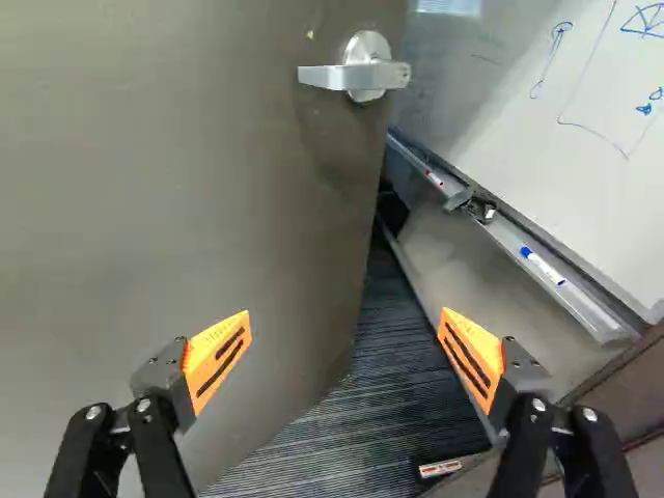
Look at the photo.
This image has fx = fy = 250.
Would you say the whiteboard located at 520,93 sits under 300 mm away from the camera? Nope
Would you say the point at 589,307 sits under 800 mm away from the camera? Yep
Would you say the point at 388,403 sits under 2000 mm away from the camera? Yep
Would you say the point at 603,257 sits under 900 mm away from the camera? Yep
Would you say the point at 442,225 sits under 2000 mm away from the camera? Yep
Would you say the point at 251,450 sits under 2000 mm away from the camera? Yep
